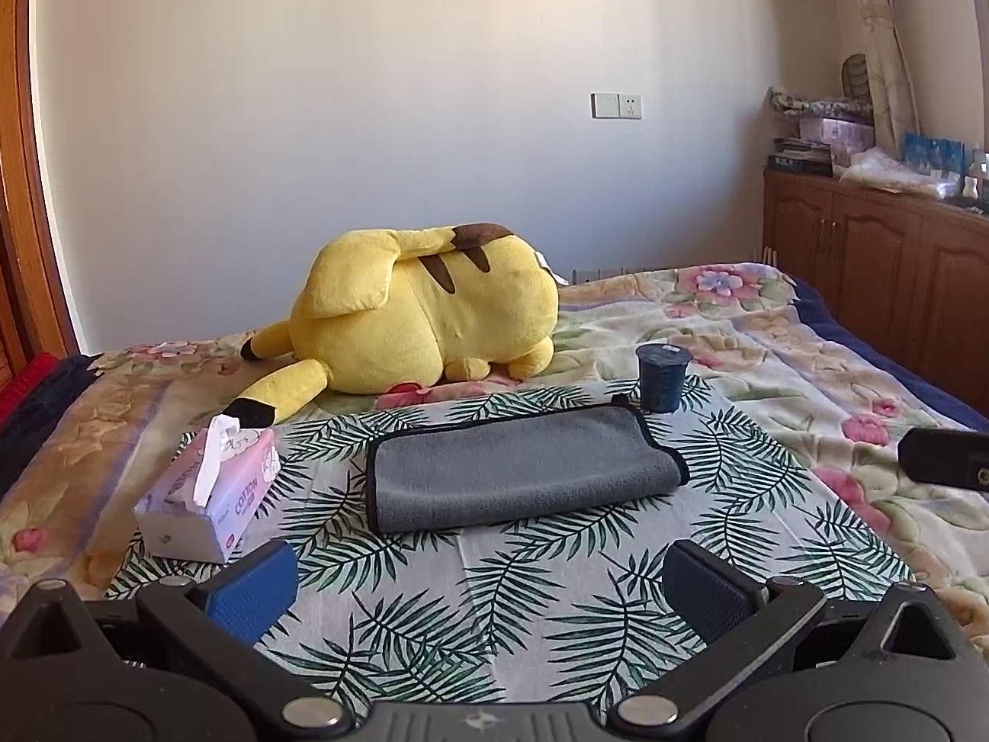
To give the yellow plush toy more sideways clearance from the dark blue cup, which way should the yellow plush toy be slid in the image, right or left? Left.
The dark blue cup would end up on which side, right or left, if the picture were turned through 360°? Right.
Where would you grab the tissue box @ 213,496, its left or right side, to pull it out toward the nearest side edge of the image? Left.
